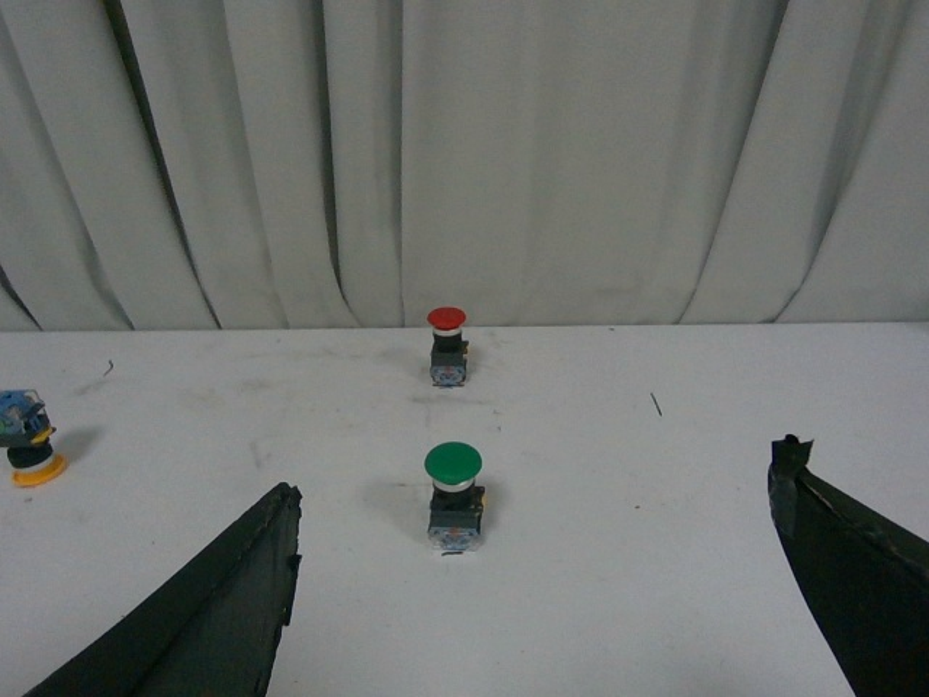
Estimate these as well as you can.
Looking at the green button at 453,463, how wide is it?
3.7 cm
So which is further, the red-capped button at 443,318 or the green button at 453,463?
the red-capped button
